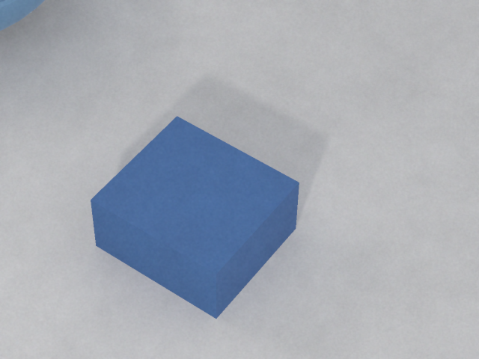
Could you estimate how much farther the surface at (346, 34) is from the camera than the block at (195, 215) (metres)? No need to be exact. Number only.
0.11

Could you estimate how much farther the surface at (63, 59) is from the camera than the surface at (85, 296) (metres)? No need to be exact. Number only.
0.09

I'd like the distance from the camera to the surface at (180, 137). Answer in metres. No need to be exact. Number only.
0.53

In this picture, how far from the camera is the surface at (140, 206) (metres)? No need to be exact. Number only.
0.50

What's the depth to the surface at (181, 265) (metres)? No need to be exact. Number only.
0.49

If I drew a straight line from the surface at (221, 246) to the block at (195, 215), how long would it be (metres)? No need to be exact. Number only.
0.02

